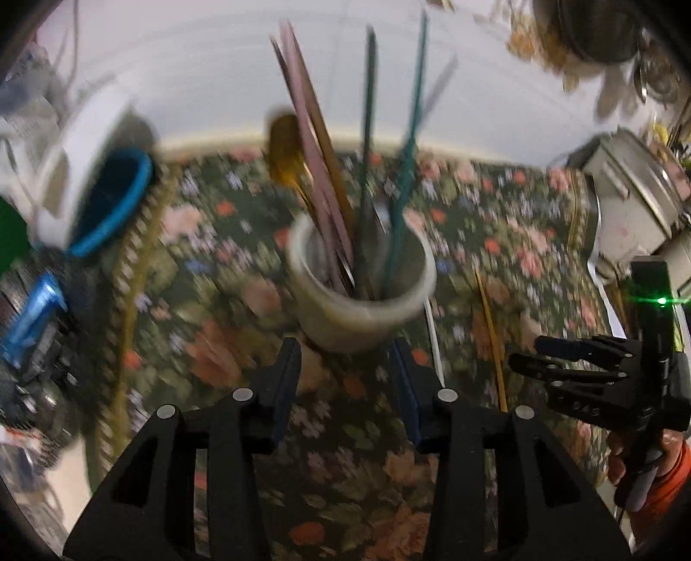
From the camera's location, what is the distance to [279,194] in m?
0.300

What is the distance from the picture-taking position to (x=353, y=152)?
0.338 metres

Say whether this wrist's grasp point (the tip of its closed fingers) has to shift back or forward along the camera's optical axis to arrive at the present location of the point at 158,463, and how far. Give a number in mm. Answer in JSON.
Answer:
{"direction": "back", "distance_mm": 89}

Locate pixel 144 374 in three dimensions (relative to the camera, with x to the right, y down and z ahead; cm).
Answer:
(-17.6, 8.4, 17.0)

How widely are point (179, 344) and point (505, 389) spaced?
317 mm

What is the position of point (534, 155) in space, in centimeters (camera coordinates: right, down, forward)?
(36.8, -24.0, 37.9)

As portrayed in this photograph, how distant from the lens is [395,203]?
0.562ft

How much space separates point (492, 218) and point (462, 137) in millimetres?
137

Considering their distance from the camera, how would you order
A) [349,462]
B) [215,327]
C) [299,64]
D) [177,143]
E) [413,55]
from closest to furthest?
[299,64], [349,462], [215,327], [413,55], [177,143]

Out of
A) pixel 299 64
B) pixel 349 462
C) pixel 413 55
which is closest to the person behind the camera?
pixel 299 64

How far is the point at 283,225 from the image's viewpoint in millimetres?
277

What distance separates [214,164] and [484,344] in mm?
397

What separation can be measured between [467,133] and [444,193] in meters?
0.115

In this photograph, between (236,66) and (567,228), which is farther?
(567,228)

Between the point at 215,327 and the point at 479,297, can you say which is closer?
the point at 215,327

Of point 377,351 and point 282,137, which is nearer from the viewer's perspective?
point 282,137

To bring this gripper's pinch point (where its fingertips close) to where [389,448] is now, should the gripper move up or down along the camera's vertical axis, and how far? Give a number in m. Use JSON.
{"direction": "down", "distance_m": 0.104}

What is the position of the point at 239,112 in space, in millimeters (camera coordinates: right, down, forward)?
(-135, -209, 267)

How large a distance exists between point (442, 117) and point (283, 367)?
0.383 m

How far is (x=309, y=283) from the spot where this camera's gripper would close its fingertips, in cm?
4.0

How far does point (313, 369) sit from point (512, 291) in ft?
0.843

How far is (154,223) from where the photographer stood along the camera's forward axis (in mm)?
244

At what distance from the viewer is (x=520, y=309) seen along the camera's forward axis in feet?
0.903

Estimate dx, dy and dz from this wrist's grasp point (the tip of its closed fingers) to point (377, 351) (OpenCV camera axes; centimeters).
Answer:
(2.8, 2.9, 9.4)

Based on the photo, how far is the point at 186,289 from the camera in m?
0.219

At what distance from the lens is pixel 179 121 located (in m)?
0.248

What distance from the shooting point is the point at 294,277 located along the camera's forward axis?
0.150m
